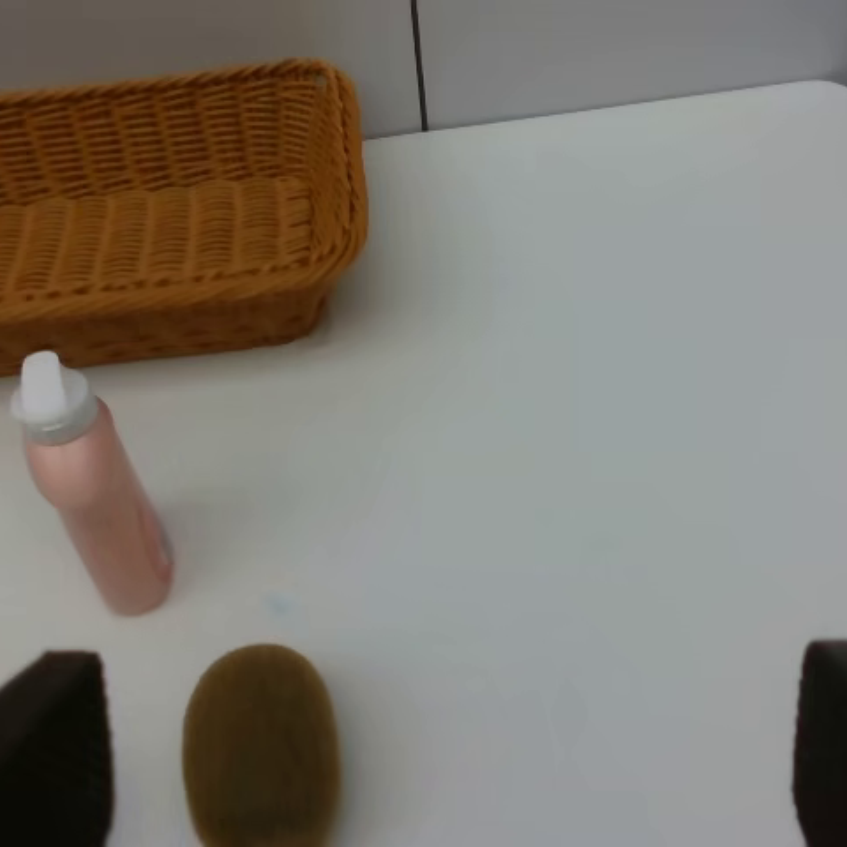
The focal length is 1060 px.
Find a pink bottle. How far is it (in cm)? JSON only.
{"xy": [82, 472], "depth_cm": 37.6}
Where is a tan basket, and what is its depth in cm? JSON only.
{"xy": [172, 216], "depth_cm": 62.1}
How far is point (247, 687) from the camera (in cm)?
38.2
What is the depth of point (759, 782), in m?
0.377
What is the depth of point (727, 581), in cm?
43.0
